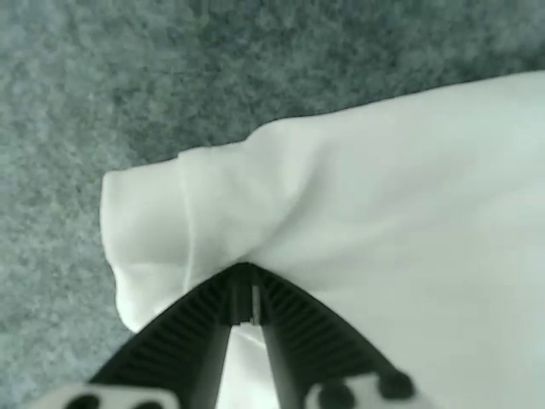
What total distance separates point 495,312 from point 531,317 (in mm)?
13

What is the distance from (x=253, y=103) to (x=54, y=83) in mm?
50

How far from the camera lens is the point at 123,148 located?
104 mm

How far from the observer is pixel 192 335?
9.5 cm

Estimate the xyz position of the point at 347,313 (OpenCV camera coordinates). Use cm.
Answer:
(2.4, 3.3, 12.0)

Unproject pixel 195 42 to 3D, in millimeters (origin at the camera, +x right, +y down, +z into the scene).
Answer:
(-18, -40, 94)

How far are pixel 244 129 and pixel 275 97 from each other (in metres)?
0.012

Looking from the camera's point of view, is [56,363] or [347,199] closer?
[347,199]

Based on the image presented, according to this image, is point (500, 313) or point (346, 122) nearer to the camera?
point (346, 122)

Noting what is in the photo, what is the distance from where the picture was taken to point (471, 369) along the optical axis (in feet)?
0.420

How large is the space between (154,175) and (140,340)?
4.2 centimetres

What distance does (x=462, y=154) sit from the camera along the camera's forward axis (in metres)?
0.098

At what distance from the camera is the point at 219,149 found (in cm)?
10.2

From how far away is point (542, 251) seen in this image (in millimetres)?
113

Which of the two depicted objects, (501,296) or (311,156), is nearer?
(311,156)

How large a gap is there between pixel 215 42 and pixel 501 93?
71 millimetres

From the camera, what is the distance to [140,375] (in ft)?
0.268

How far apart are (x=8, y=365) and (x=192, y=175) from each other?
0.102 meters

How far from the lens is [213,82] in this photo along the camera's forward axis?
9.8cm

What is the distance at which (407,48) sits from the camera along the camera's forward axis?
0.313 ft

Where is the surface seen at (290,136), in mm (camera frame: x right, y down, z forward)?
(5, -18, 99)
